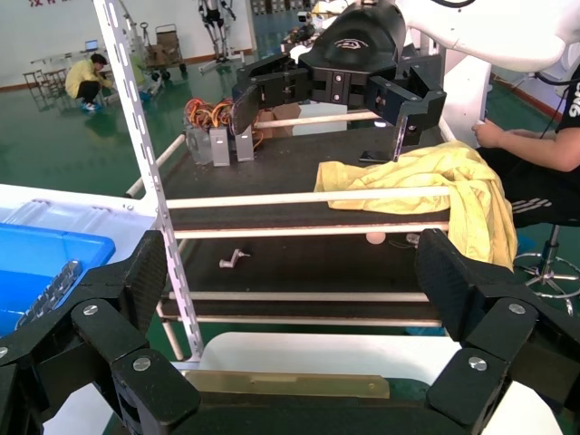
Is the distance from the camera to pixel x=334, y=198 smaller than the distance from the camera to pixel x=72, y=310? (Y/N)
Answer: N
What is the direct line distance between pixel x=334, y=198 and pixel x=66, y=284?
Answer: Roughly 0.779 meters
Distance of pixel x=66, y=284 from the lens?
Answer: Roughly 0.458 meters
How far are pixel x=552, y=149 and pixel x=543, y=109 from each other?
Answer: Roughly 2.989 meters
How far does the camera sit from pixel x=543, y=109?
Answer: Roughly 3.618 meters
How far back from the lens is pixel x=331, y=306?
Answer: Roughly 1.264 meters
